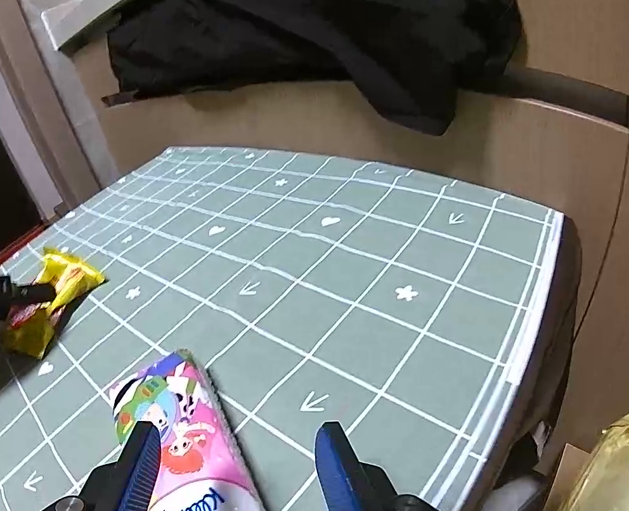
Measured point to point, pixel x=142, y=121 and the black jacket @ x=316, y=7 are 460 mm apart.
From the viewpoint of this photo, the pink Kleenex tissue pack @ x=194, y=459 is 144 mm away.
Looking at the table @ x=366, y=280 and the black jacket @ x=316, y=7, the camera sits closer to the table.
